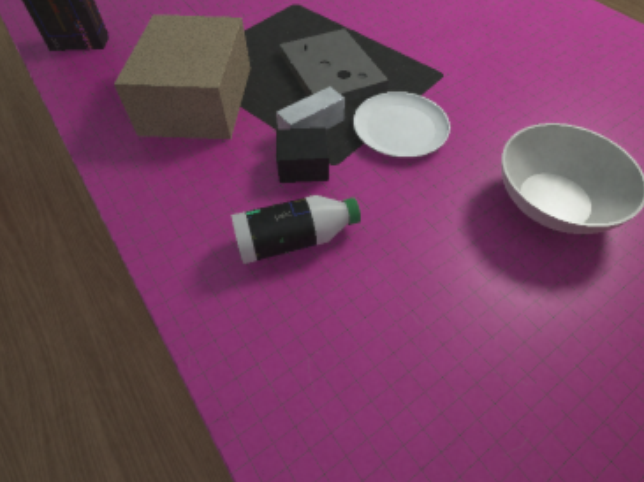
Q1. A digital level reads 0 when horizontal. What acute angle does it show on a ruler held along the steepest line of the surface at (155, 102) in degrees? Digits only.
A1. 90

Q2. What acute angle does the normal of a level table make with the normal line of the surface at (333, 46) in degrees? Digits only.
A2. 0

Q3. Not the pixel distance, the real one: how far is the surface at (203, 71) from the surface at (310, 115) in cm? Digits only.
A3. 14.9

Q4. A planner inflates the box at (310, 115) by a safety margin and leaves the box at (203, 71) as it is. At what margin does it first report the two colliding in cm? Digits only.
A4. 6.6

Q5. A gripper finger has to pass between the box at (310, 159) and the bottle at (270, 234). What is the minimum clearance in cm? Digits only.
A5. 5.4

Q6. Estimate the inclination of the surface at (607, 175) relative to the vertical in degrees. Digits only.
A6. 36

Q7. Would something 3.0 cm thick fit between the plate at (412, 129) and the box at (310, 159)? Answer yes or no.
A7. yes

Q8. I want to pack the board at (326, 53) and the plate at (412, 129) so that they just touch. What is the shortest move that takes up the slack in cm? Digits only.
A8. 1.9

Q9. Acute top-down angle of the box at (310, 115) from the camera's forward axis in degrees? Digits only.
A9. 55

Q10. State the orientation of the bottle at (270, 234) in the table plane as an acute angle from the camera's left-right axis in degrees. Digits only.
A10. 16

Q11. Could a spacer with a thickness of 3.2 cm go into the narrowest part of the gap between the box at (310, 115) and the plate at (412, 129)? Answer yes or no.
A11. no

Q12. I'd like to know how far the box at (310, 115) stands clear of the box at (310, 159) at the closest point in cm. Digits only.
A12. 0.9

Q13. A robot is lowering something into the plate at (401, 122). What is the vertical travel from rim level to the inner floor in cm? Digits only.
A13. 1.0

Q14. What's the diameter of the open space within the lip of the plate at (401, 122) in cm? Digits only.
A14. 13.2

